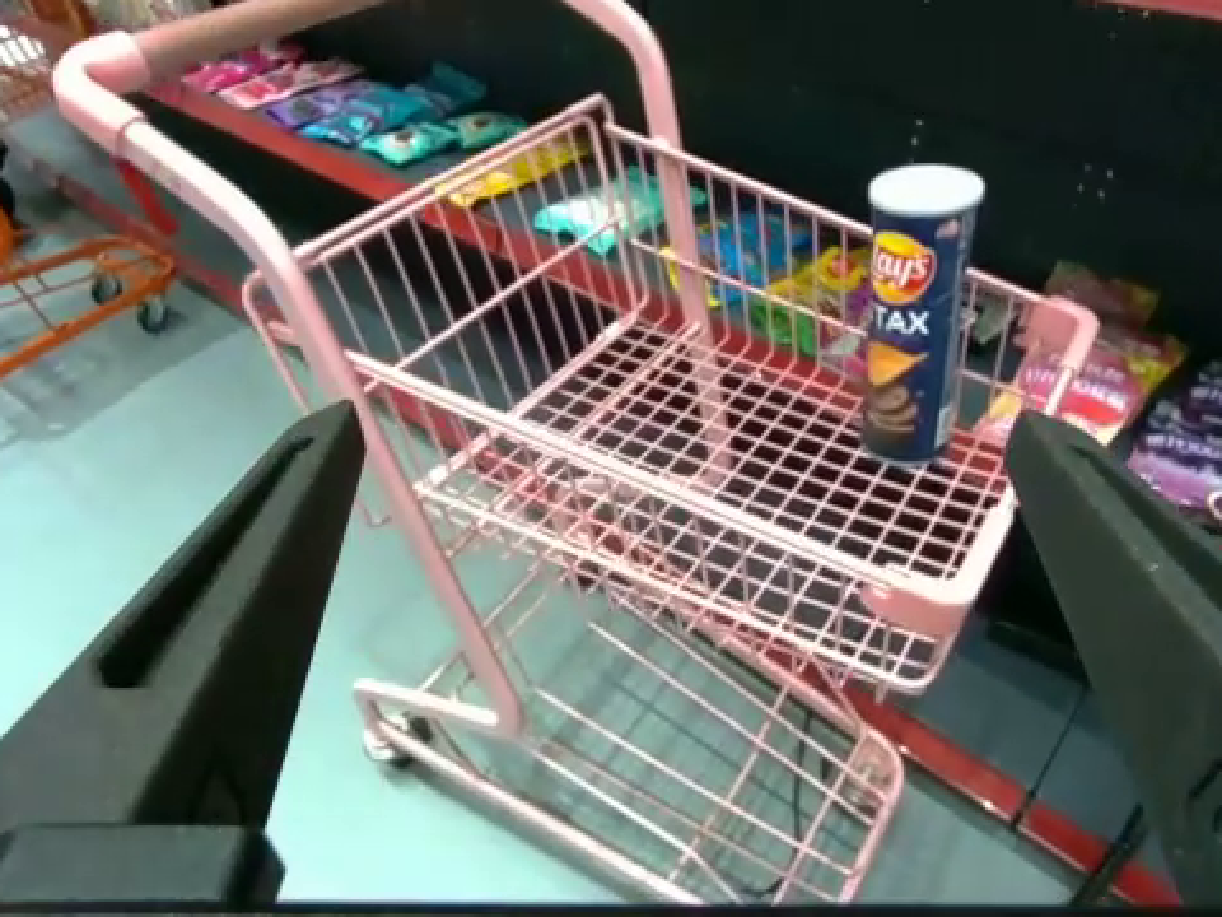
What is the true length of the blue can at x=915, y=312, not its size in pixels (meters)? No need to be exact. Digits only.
0.21

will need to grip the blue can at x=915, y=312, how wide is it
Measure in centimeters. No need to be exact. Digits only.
6

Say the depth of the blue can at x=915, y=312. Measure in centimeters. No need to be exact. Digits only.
54

